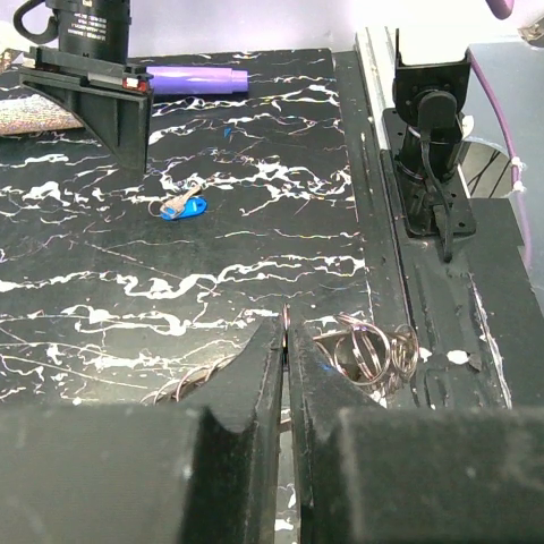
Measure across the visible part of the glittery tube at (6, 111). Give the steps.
Actual size: about 4.2 cm
Endpoints: (5, 99), (9, 135)
Size in the image = sqrt((9 - 5)^2 + (135 - 99)^2) = 36 px
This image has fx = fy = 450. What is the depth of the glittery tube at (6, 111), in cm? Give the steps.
Depth = focal length * actual size / size in the image = 450 * 4.2 / 36 = 52.5 cm
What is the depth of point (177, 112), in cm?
56.7
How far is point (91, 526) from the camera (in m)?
0.028
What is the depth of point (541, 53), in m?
0.625
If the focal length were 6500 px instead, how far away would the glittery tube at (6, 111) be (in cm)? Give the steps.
Depth = focal length * actual size / size in the image = 6500 * 4.2 / 36 = 758.3 cm
